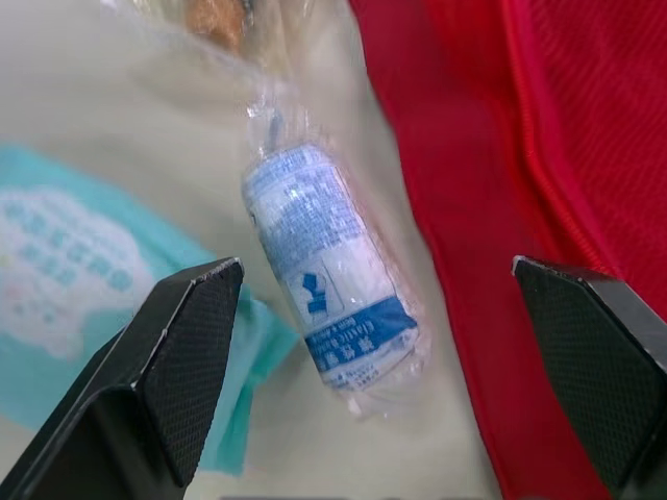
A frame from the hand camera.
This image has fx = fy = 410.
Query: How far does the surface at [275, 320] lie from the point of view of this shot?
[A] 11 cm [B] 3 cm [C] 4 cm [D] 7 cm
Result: [A] 11 cm
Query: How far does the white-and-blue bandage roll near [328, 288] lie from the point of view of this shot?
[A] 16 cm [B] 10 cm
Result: [B] 10 cm
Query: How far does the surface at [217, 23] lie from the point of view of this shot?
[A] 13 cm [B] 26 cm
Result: [A] 13 cm
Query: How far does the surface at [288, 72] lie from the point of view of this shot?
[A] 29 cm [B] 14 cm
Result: [B] 14 cm
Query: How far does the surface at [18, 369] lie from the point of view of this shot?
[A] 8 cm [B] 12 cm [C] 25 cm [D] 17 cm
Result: [A] 8 cm
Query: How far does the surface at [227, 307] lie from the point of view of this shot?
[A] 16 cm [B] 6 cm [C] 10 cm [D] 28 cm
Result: [C] 10 cm
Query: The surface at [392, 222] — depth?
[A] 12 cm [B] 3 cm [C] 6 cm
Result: [A] 12 cm
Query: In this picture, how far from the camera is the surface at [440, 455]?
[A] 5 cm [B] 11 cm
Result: [B] 11 cm
